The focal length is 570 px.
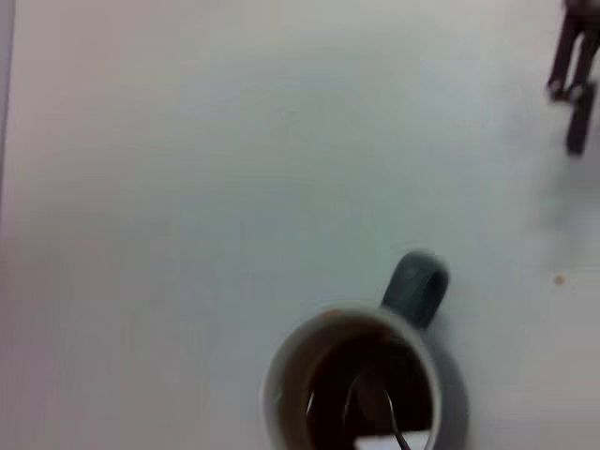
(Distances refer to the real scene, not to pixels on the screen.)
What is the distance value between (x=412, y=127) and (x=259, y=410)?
19.7 centimetres

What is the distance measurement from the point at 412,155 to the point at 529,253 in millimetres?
90

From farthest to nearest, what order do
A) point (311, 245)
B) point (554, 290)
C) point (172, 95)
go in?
point (172, 95) > point (311, 245) > point (554, 290)

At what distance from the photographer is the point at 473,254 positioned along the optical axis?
32.4cm

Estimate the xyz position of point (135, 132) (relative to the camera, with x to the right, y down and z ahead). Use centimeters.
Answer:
(-12.1, -7.2, 43.7)

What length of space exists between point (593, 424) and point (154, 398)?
0.250 m

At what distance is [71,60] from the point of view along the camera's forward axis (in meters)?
0.484

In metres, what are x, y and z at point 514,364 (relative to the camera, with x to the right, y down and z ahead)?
(0.115, 0.071, 0.300)

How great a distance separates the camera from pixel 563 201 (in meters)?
0.316

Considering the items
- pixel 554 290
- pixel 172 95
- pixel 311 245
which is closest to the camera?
pixel 554 290

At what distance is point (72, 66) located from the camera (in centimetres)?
48.1

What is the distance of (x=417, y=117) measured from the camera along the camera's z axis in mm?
361

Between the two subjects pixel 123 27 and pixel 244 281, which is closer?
pixel 244 281

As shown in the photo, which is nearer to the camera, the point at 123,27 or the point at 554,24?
the point at 554,24

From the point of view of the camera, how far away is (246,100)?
41.1cm

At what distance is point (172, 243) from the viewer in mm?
396

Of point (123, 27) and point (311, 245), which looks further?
point (123, 27)

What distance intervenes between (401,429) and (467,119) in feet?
0.608

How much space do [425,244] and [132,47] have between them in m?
0.289

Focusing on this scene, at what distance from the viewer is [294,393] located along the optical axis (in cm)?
28.0

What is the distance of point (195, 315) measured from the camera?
37.3 centimetres

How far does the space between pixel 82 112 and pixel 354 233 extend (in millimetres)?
254

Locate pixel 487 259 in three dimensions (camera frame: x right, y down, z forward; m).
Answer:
(0.108, 0.018, 0.321)
